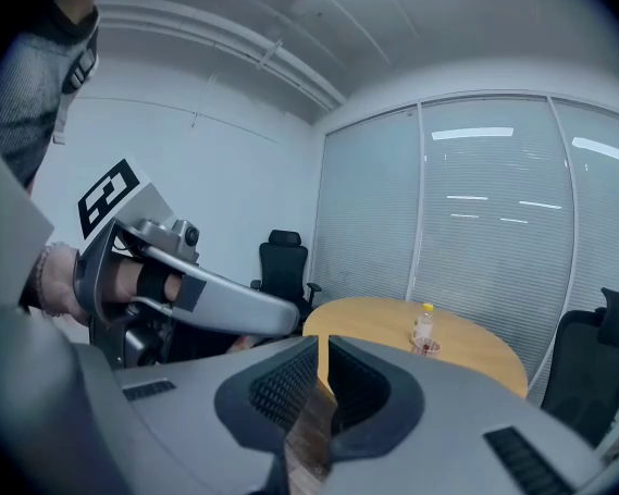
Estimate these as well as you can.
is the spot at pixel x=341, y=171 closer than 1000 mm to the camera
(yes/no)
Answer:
No.
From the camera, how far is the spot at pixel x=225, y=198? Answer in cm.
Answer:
148 cm.
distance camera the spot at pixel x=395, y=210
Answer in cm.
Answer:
121 cm.
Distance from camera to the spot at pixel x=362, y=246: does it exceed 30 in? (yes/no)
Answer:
Yes.
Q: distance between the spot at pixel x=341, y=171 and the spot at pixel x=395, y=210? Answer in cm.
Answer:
75 cm.
